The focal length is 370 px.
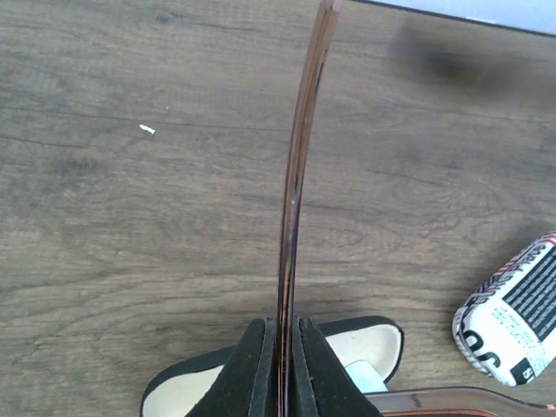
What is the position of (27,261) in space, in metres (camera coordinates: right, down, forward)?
(-0.169, 0.036, 0.248)

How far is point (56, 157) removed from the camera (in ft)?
0.940

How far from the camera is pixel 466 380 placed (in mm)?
270

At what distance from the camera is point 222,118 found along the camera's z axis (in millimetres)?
337

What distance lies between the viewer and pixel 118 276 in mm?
256

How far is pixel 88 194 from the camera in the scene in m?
0.278

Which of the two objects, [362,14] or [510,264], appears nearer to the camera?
[510,264]

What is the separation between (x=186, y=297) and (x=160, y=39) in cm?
26.3

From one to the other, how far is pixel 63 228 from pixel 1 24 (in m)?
0.220

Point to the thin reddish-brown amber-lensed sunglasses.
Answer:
(301, 147)

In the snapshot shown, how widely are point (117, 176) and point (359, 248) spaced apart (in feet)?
0.663

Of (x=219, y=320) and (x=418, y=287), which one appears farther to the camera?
(x=418, y=287)

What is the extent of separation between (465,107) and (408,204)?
0.164m

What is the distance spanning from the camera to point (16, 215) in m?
0.261

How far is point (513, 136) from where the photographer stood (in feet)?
1.328

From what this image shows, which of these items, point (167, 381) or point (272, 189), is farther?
point (272, 189)

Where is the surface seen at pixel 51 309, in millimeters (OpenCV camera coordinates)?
(-147, 65, 238)

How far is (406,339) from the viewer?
276 millimetres
